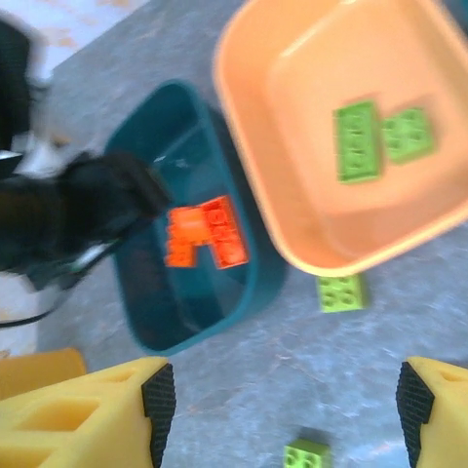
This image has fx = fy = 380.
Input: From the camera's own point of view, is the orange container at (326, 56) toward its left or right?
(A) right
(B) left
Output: (A) right
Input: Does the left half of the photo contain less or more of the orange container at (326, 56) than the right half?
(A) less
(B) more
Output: (A) less
